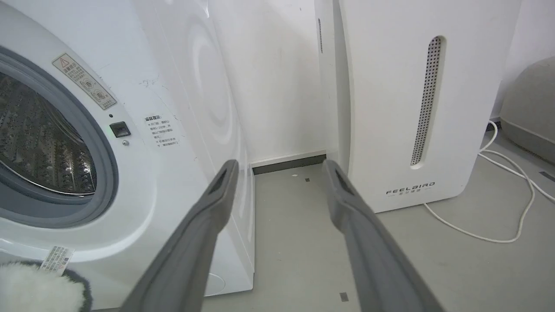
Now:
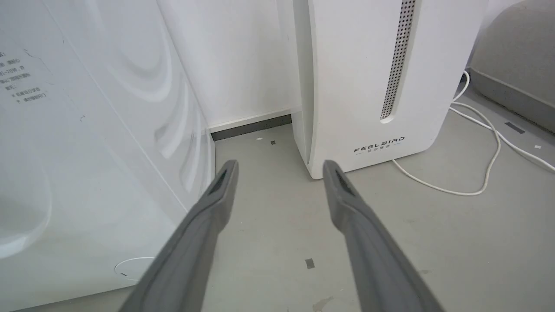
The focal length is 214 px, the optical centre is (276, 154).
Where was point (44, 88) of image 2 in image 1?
[178, 138]
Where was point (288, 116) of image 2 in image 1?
[323, 156]
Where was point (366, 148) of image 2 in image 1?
[397, 191]
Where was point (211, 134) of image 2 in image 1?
[253, 169]
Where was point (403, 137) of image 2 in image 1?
[433, 182]
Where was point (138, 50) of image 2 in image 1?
[216, 105]
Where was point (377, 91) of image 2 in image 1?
[407, 141]
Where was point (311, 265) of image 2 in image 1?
[345, 298]
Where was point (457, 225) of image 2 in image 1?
[490, 271]
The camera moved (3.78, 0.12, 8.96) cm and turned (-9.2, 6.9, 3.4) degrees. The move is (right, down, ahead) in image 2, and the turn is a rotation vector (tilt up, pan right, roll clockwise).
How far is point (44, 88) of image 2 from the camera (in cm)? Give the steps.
Same point in image 1: (178, 138)
Lens distortion: too large to triangulate
Depth by eye: about 18.5 cm
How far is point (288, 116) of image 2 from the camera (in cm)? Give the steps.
Same point in image 1: (323, 156)
Lens distortion: small
Without the rotation = (323, 156) rotated by (9.2, -6.9, -3.4) degrees = (296, 120)
Shift in x = 296 - 288 = 8 px, too small to triangulate
Depth by eye: about 86.6 cm
